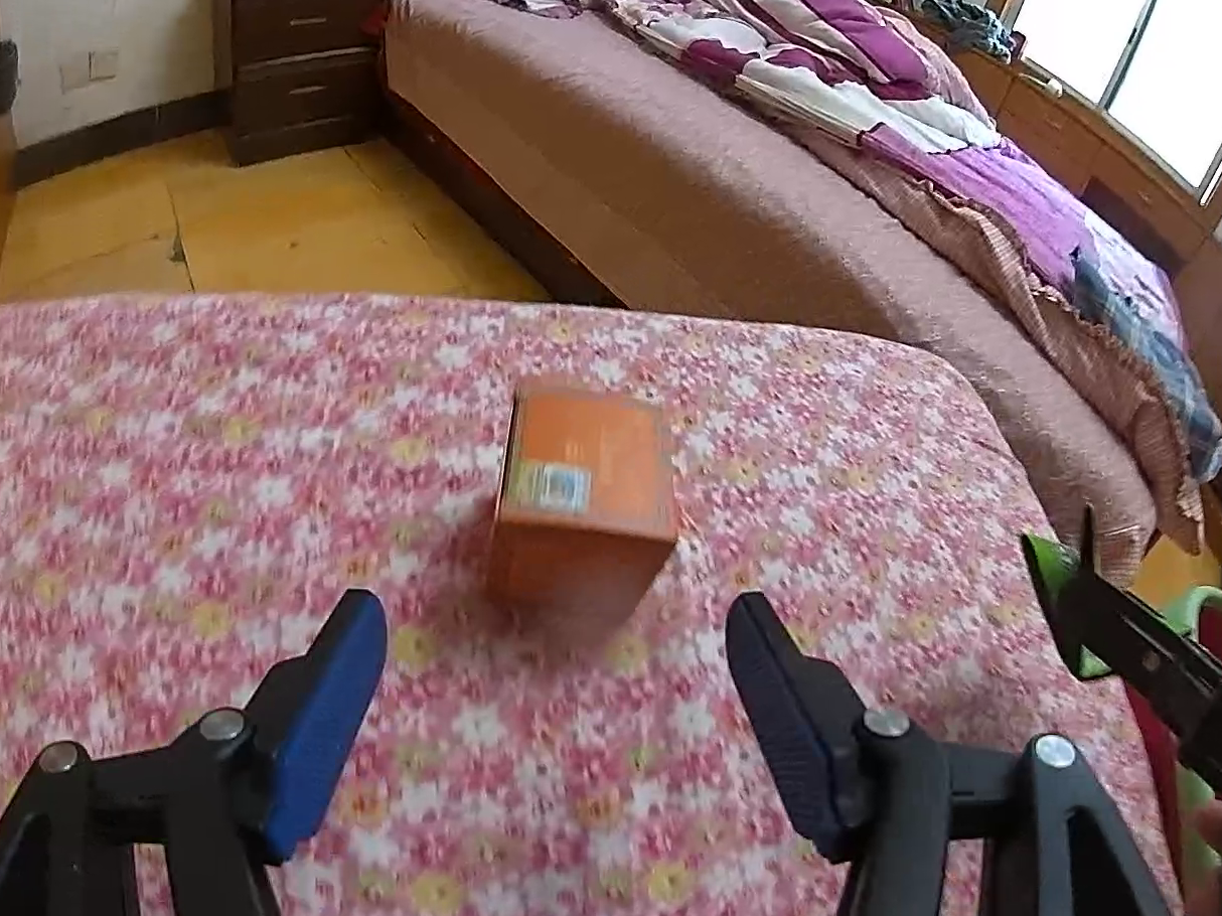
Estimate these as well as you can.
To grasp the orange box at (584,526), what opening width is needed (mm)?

The orange box at (584,526): about 43 mm.

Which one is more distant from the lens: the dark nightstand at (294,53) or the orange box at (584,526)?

The dark nightstand is deeper.

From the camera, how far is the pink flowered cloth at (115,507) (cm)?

Depth: 16.5 cm.

